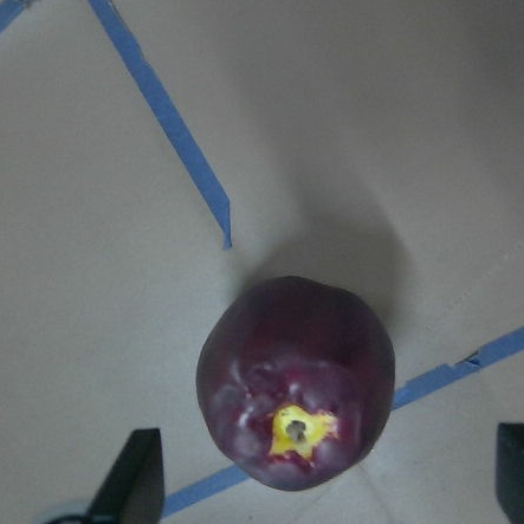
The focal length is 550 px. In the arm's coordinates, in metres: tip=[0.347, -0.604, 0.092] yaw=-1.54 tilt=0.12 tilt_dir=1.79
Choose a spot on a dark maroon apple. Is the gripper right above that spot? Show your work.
Dark maroon apple: pixel (295, 375)
Where the gripper would land: (328, 410)
Offset right in the picture ≈ -0.011 m
Offset up in the picture ≈ 0.010 m
Picture right, in the arm's axes = (cos(yaw), sin(yaw)) = (cos(-1.54), sin(-1.54)) = (0.031, -1.000)
Picture up, in the arm's axes = (-sin(yaw), cos(yaw)) = (1.000, 0.031)
Move = offset right * picture right + offset up * picture up = -0.011 * (0.031, -1.000) + 0.010 * (1.000, 0.031) = (0.010, 0.011) m
Target = tip + move = (0.347, -0.604) + (0.010, 0.011) = (0.357, -0.593) m
Distance to move = sqrt(0.010^2 + 0.011^2) = 0.015 m
Lined up (within 0.02 m)? 0.015 < 0.02, so yes
